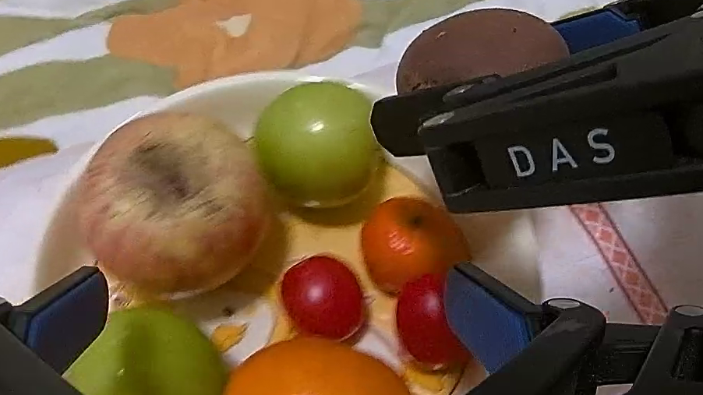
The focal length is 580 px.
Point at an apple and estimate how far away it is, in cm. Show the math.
Pixel: (170, 203)
Edges: (91, 157), (255, 251)
Span in pixels = √((255 − 91)² + (251 − 157)²) = 189 px
Physical span ≈ 6.8 cm
Distance = focal length × physical span / span in pixels = 580 × 6.8 / 189 = 20.9 cm
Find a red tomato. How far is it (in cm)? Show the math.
Pixel: (322, 294)
Edges: (288, 314), (358, 284)
Span in pixels = √((358 − 288)² + (314 − 284)²) = 76 px
Physical span ≈ 2.8 cm
Distance = focal length × physical span / span in pixels = 580 × 2.8 / 76 = 21.4 cm
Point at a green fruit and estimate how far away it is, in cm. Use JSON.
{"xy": [153, 372], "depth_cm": 16.4}
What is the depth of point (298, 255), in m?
0.244
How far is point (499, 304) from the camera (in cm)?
11.2
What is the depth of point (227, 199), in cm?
19.9
